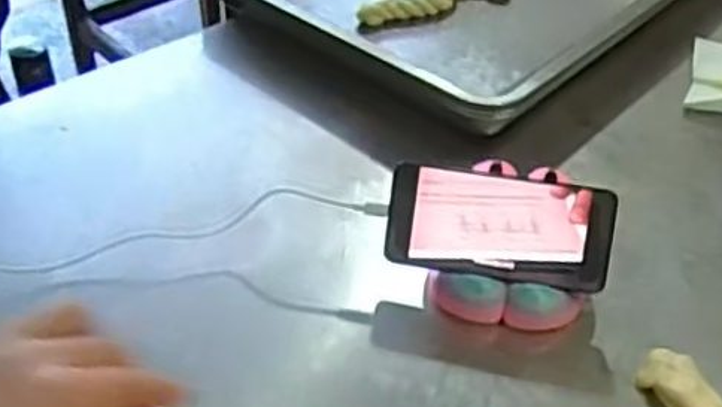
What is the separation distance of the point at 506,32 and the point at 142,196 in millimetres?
426

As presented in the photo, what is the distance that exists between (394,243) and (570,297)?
5.31 inches

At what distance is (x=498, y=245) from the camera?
0.655 meters

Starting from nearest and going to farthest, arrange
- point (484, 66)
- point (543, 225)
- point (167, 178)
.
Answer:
point (543, 225)
point (167, 178)
point (484, 66)

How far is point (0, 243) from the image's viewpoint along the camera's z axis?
0.713 meters

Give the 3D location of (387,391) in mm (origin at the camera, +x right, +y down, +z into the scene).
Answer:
(19, 125, 609)

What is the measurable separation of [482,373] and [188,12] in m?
2.093

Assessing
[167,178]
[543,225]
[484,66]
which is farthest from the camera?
[484,66]

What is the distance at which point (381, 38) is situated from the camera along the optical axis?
3.123 ft

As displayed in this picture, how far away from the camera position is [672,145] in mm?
834

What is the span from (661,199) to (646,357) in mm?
202

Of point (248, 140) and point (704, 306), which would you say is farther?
point (248, 140)

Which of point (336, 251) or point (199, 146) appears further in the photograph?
point (199, 146)

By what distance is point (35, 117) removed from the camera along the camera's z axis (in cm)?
83.4

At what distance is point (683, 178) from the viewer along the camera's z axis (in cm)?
80.0

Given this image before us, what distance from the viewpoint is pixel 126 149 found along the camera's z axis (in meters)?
0.802

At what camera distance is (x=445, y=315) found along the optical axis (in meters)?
0.670

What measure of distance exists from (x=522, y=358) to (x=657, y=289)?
0.128 m

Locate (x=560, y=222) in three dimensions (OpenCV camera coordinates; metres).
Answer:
(0.144, 0.014, 0.641)

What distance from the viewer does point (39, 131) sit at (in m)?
0.817

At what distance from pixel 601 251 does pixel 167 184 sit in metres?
0.357

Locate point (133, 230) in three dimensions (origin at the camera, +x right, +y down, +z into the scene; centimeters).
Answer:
(-17.3, 2.0, 72.9)

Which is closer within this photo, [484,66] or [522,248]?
[522,248]
